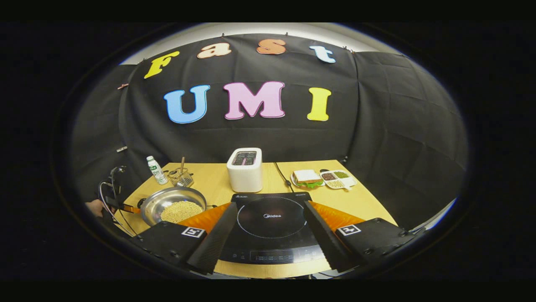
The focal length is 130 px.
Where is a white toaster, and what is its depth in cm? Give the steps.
Pixel: (244, 162)
Edge pixels: (228, 170), (262, 169)
Apparent span = √((262 - 228)² + (170 - 169)²) = 34 px
Actual span ≈ 12.4 cm
Distance = focal length × actual span / apparent span = 130 × 12.4 / 34 = 47.4 cm
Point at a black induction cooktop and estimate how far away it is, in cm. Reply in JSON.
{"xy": [270, 239], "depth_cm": 25.0}
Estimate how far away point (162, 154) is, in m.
0.762
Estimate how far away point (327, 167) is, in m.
0.693
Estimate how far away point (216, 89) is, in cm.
59.9
